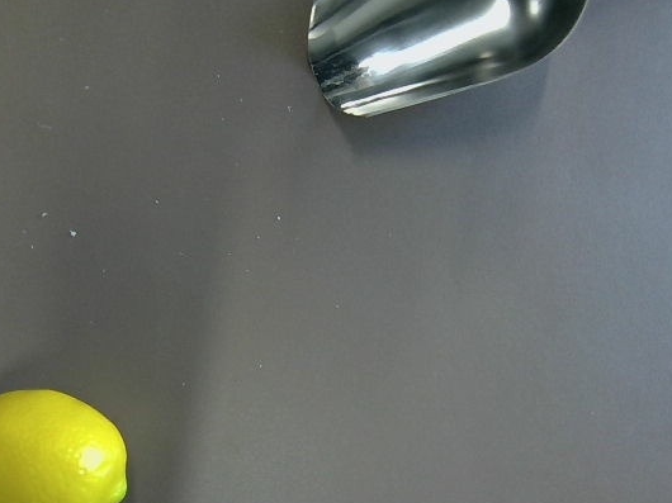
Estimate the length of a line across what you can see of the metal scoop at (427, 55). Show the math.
True size ~ 12.5 cm
Opposite edges: (310, 55), (544, 55)
Apparent size = 544 - 310 = 234 px
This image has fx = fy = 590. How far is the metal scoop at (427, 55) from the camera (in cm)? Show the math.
Distance from the camera = focal length * true size / apparent size = 590 * 12.5 / 234 = 31.5 cm
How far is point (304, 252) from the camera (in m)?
0.343
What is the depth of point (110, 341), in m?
0.345
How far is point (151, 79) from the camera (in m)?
0.336
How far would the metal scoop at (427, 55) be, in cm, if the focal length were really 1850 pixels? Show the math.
Distance from the camera = focal length * true size / apparent size = 1850 * 12.5 / 234 = 98.8 cm
